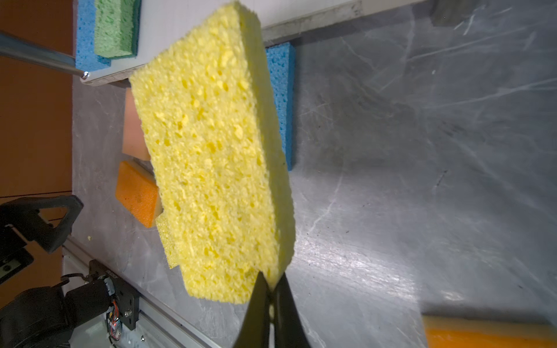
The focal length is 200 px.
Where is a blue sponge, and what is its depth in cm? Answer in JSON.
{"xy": [281, 53], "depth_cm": 19.4}
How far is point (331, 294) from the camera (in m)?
0.191
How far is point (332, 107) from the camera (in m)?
0.187
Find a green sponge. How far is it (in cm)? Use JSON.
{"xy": [117, 19], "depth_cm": 21.2}
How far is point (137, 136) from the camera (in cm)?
30.4
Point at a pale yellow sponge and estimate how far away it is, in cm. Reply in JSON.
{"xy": [204, 92], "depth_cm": 7.8}
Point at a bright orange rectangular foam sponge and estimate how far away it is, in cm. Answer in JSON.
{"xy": [136, 186], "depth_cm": 32.5}
